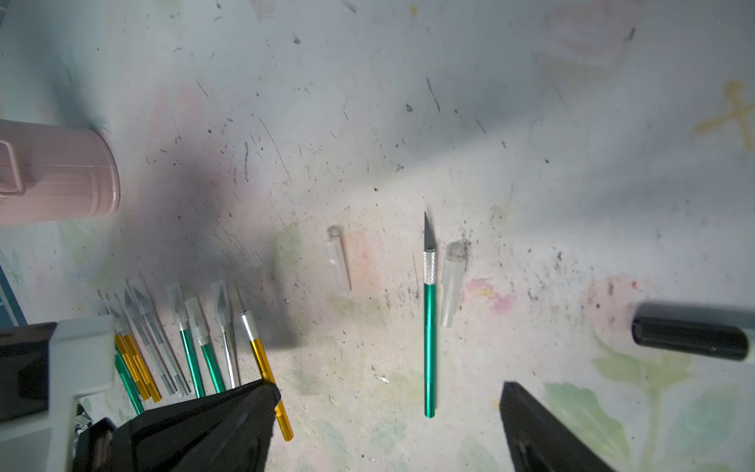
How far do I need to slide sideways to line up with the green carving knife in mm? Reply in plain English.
Laterally, the green carving knife lies away from the gripper tips by 32 millimetres to the right.
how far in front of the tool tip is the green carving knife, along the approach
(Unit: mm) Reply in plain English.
The green carving knife lies ahead of the gripper tips, along the gripper axis, by 75 millimetres.
